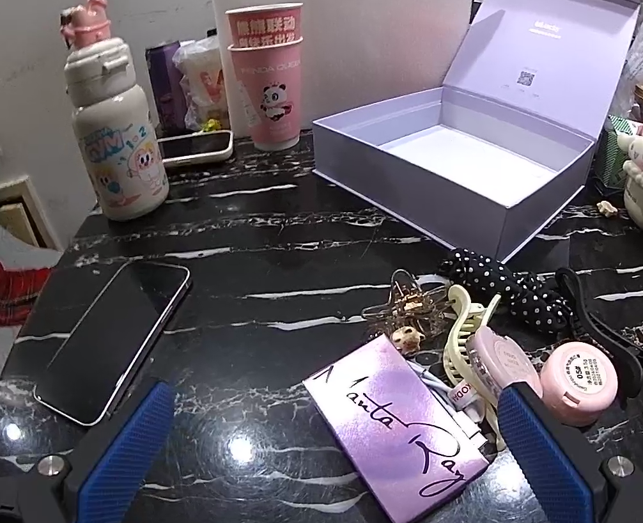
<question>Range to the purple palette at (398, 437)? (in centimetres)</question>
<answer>The purple palette at (398, 437) sits about 16.3 centimeters away.</answer>
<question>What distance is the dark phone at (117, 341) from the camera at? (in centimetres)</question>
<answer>About 24.1 centimeters.</answer>
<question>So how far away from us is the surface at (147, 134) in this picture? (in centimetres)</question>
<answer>Maybe 33.9 centimeters.</answer>
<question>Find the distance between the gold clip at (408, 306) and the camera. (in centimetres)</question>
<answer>22.2 centimeters or so.</answer>
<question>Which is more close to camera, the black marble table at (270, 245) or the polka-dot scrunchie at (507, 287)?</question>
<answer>That would be the polka-dot scrunchie.</answer>
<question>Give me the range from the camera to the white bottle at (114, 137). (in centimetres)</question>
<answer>Estimated at 31.0 centimeters.</answer>
